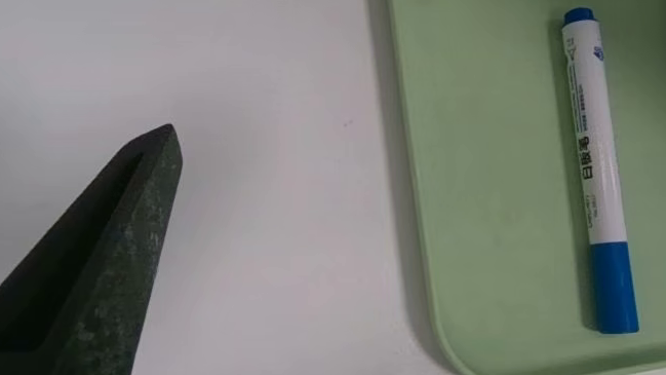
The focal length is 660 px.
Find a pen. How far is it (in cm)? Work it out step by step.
Position in the image: (590, 100)
Edge pixels: (579, 7), (618, 333)
Size in pixels = sqrt((618 - 579)^2 + (333 - 7)^2) = 328 px
Real size: about 14.3 cm
Distance from the camera = focal length * real size / size in pixels = 660 * 14.3 / 328 = 28.8 cm
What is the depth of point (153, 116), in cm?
26.8
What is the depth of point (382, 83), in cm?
29.1
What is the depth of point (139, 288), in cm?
10.3
